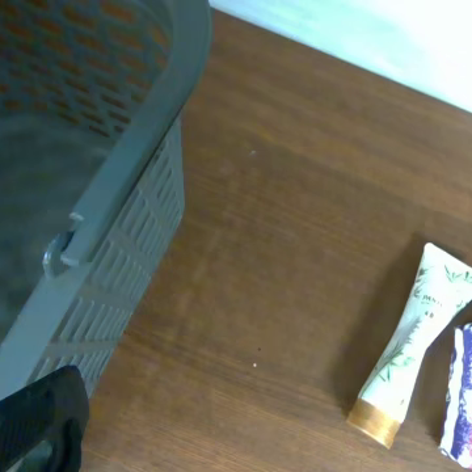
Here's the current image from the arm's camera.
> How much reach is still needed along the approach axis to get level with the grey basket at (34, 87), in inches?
approx. 14.2 in
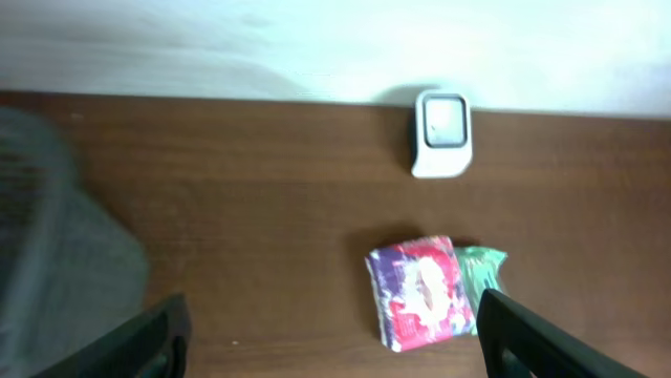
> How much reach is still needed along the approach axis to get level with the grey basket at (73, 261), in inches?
approx. 6.5 in
